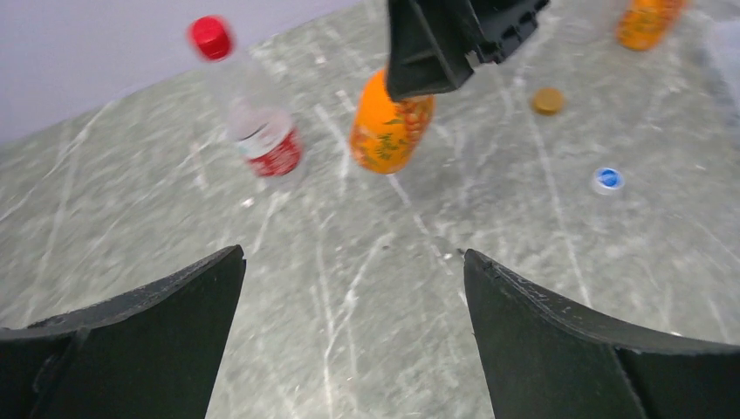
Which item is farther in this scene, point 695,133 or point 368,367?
point 695,133

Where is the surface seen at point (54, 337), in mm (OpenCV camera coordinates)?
(-54, 21, 64)

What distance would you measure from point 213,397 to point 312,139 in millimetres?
332

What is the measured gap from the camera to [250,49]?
60.0 cm

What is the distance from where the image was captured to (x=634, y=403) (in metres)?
0.06

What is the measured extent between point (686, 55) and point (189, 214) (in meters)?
0.72

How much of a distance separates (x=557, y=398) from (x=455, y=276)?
14.14 inches

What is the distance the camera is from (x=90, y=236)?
1.582ft

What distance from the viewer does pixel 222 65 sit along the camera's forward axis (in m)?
0.31

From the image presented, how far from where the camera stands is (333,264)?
0.44 metres

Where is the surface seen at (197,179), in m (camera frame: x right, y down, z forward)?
(-0.231, -0.044, 0.506)

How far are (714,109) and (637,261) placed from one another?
10.04 inches

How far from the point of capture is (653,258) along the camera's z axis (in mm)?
418

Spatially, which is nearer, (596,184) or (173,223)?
(596,184)

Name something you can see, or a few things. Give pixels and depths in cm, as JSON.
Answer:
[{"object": "red cap", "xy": [209, 36], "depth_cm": 28.8}]

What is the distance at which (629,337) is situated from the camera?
0.226 feet

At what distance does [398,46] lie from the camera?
24.3 centimetres

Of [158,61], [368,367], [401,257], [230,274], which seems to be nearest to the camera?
[230,274]
